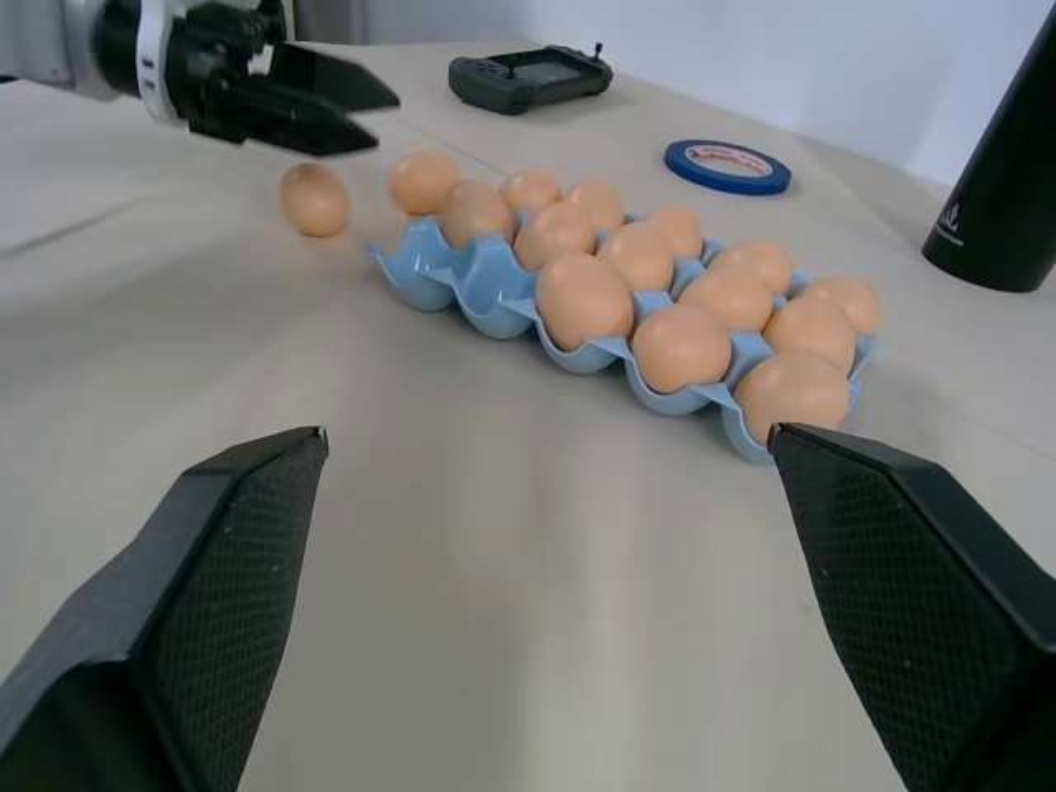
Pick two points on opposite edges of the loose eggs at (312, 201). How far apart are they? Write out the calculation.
True span ≈ 4.0 cm
Opposite edges: (279, 201), (350, 201)
Span in the image = 350 - 279 = 71 px
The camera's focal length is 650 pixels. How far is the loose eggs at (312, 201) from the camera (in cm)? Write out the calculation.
Distance from the camera = focal length · true span / span in the image = 650 · 4.0 / 71 = 36.6 cm
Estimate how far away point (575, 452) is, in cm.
27.2
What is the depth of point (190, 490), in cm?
7.2
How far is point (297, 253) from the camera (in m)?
0.379
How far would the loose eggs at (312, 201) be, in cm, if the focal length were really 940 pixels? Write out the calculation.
Distance from the camera = focal length · true span / span in the image = 940 · 4.0 / 71 = 53.0 cm
